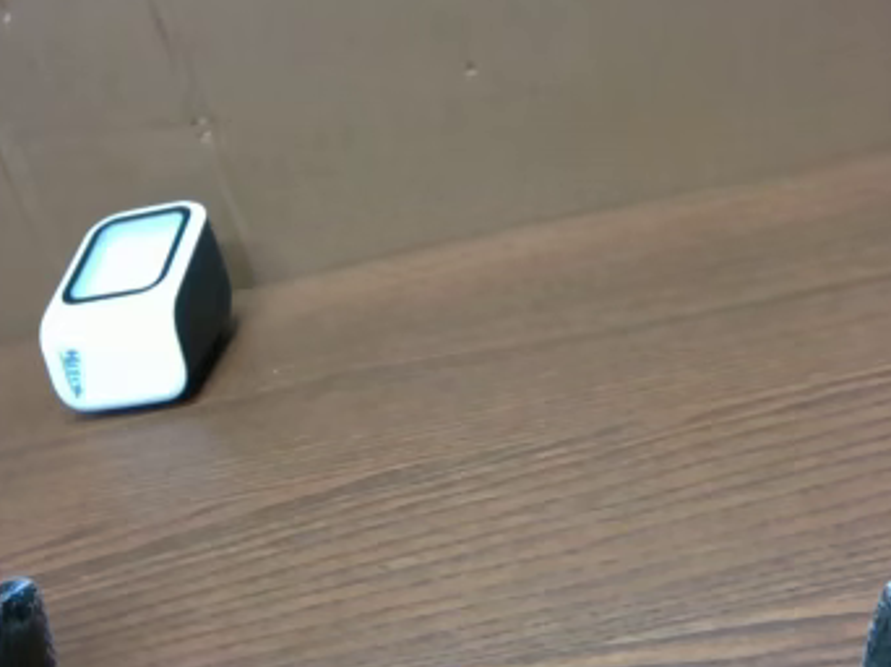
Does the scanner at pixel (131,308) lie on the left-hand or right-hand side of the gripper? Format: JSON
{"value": "left"}
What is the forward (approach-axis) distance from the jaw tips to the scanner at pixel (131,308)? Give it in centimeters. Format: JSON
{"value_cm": 37.5}
